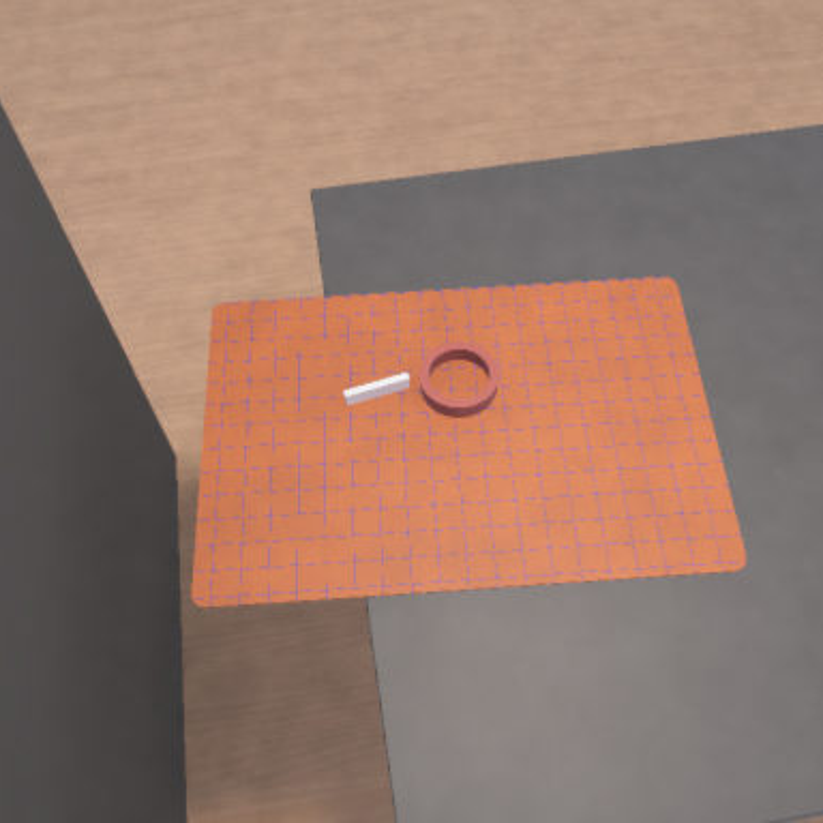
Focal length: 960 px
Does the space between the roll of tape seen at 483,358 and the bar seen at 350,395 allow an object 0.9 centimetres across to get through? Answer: yes
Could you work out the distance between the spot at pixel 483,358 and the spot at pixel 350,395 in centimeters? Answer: 17.1
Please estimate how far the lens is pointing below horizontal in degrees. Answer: 58
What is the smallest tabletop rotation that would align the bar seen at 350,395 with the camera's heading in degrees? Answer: 75
